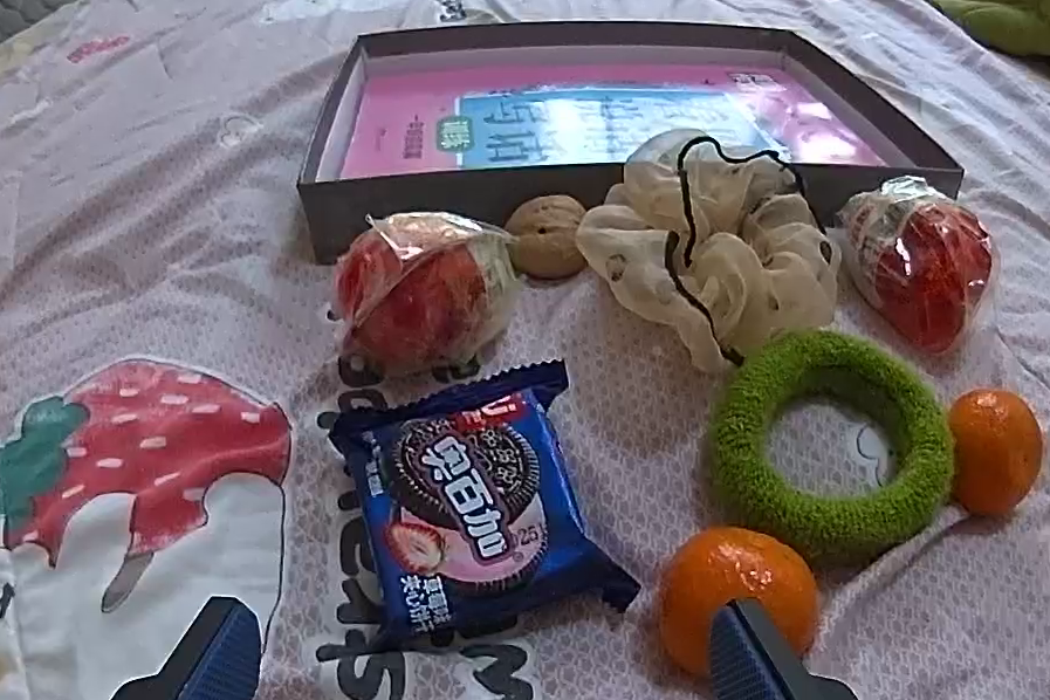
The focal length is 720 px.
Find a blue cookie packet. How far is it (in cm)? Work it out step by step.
Position in the image: (466, 499)
Endpoints: (457, 386), (508, 617)
Apparent size = sqrt((508 - 457)^2 + (617 - 386)^2) = 237 px
Actual size: about 6.4 cm
Distance = focal length * actual size / apparent size = 720 * 6.4 / 237 = 19.4 cm
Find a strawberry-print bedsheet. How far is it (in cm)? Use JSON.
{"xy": [36, 413], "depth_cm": 23.0}
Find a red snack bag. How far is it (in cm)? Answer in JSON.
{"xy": [921, 260], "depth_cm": 22.1}
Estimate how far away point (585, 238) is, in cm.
21.9
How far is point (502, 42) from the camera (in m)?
0.44
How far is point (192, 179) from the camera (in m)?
0.34
